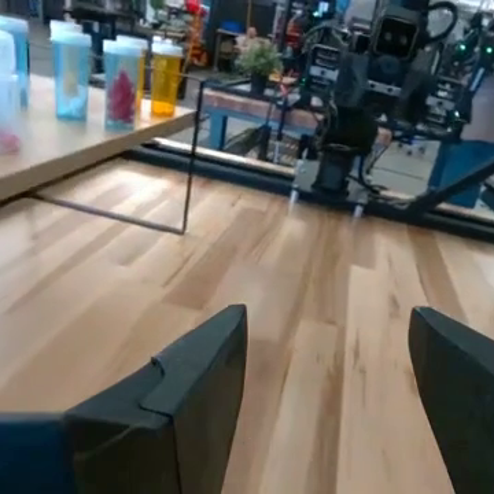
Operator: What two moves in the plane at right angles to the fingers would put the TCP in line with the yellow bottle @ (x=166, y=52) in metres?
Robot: Translate 0.130 m left and 0.087 m up.
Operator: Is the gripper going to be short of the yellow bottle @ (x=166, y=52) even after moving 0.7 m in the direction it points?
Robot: No
